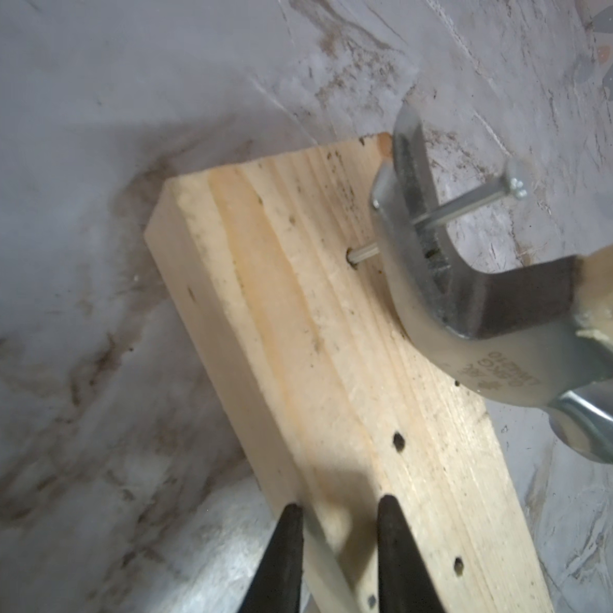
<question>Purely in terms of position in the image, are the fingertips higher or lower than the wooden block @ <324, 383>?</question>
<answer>In the image, the fingertips appear lower than the wooden block @ <324, 383>.</answer>
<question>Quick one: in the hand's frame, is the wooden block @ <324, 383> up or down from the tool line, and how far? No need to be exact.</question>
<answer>Move 0.04 meters up.</answer>
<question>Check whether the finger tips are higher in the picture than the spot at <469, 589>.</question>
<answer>Yes.</answer>
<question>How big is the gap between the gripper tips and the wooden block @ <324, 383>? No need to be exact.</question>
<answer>0.04 meters, roughly.</answer>
